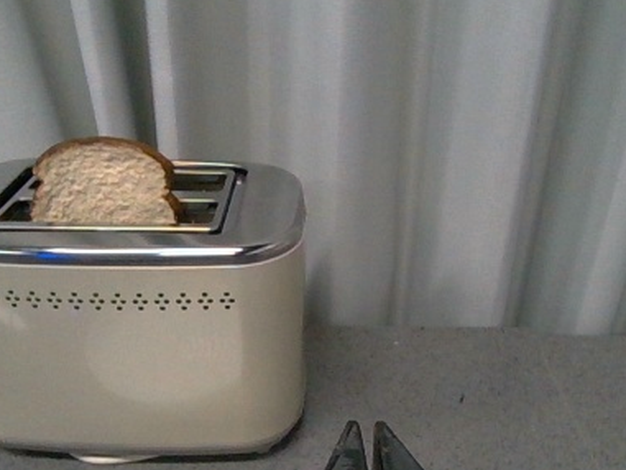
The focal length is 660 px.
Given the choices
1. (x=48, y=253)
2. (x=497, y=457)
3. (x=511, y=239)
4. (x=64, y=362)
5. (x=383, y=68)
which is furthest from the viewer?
(x=511, y=239)

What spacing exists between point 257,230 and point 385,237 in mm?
256

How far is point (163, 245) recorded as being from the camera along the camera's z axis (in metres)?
0.388

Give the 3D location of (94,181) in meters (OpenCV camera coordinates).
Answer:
(-0.143, -0.035, 0.429)

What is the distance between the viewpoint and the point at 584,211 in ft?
2.039

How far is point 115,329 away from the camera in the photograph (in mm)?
408

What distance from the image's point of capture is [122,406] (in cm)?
43.9

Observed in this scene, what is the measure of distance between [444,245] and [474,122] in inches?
4.97

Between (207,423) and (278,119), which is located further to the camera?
(278,119)

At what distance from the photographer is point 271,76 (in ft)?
1.951

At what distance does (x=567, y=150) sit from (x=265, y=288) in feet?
1.143

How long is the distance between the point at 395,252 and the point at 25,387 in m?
0.370

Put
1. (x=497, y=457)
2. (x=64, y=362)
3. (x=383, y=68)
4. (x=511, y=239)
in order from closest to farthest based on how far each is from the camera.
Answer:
1. (x=64, y=362)
2. (x=497, y=457)
3. (x=383, y=68)
4. (x=511, y=239)

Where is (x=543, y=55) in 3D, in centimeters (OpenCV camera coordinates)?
(17.9, -13.9, 52.6)

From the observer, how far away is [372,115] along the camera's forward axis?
576 millimetres

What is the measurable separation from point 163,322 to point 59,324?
0.216 feet

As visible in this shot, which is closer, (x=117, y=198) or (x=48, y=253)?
(x=48, y=253)

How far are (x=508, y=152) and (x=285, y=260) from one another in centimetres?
25.7

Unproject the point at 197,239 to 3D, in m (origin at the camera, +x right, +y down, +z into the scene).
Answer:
(-0.070, 0.003, 0.398)

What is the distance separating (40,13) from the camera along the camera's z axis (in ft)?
1.797

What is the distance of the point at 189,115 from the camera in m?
0.582

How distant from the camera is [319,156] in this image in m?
0.590
